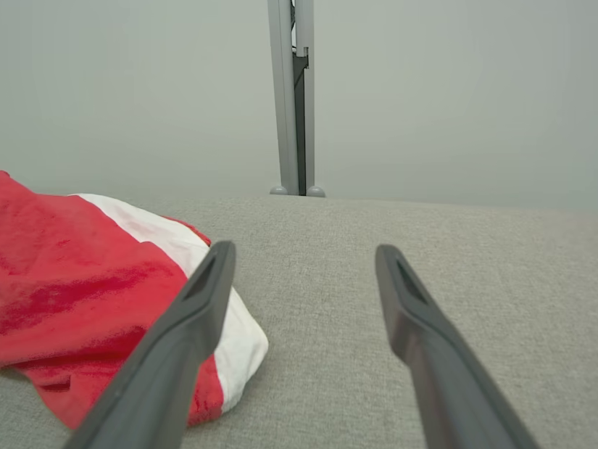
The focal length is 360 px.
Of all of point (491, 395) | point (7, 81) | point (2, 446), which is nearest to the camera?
point (491, 395)

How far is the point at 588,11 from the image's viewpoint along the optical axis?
0.503 metres

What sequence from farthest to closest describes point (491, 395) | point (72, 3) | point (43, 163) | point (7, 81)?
1. point (43, 163)
2. point (7, 81)
3. point (72, 3)
4. point (491, 395)

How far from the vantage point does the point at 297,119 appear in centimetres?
68.4

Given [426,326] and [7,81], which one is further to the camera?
[7,81]

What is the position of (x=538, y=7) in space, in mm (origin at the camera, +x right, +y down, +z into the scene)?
(361, -327, 516)

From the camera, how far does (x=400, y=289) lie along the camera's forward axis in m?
0.085

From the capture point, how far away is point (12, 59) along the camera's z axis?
0.703 meters

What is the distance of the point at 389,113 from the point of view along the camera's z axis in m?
0.633

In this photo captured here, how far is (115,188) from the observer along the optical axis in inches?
31.65

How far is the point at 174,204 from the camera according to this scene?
418 mm

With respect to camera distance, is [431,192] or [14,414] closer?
[14,414]

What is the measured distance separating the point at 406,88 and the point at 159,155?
0.504 meters

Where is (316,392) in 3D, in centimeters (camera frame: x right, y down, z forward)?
(0.9, 9.2, 19.1)

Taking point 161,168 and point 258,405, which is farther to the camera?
point 161,168

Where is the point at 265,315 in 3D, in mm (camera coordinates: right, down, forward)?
(-23, 62, 241)

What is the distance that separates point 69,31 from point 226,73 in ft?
1.005

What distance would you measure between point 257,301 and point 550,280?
22.6 centimetres

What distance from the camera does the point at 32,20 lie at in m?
0.661

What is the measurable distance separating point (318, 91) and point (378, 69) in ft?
0.360

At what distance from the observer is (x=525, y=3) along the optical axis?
20.38 inches

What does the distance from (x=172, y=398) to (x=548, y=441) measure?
189 mm

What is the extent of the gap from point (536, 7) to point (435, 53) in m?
0.153
